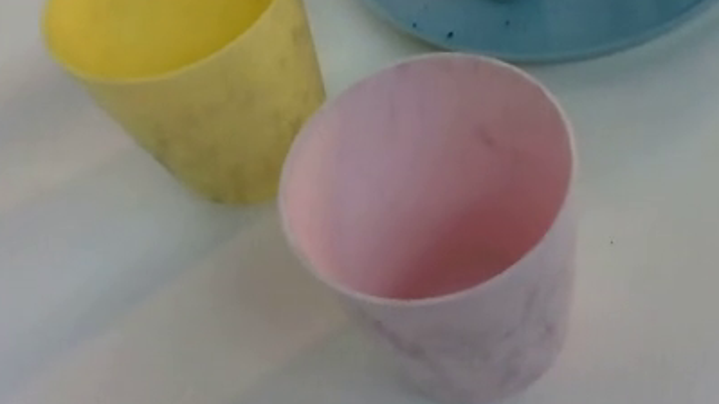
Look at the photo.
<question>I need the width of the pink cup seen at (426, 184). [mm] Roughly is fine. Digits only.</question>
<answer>96</answer>
